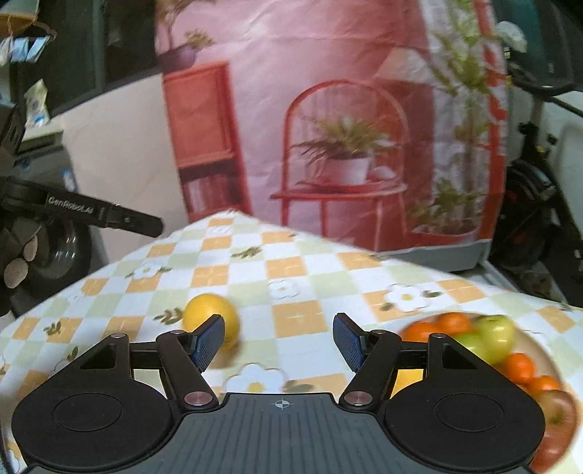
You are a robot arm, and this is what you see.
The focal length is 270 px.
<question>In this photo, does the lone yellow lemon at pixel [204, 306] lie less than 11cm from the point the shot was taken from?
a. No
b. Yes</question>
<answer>a.</answer>
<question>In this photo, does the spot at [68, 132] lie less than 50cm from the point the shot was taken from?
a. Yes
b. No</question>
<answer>b.</answer>
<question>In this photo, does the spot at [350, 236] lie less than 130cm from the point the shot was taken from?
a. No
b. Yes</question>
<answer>b.</answer>
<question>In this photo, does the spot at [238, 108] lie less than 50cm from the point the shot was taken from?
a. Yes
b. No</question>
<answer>b.</answer>
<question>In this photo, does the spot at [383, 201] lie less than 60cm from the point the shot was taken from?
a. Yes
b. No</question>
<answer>b.</answer>
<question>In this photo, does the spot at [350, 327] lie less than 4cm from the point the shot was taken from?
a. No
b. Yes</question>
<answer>a.</answer>
